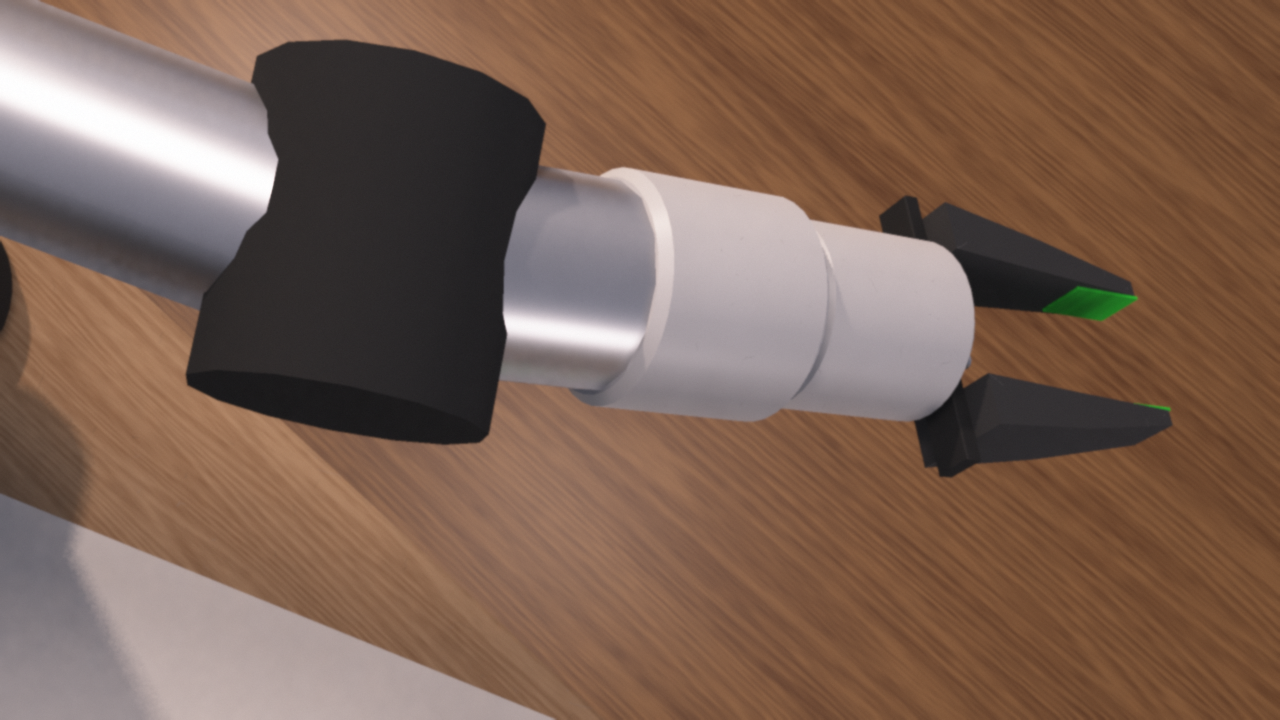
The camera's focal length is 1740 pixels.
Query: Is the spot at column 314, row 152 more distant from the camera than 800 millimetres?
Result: no
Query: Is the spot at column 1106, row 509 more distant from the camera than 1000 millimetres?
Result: yes
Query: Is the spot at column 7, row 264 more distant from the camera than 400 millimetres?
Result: yes
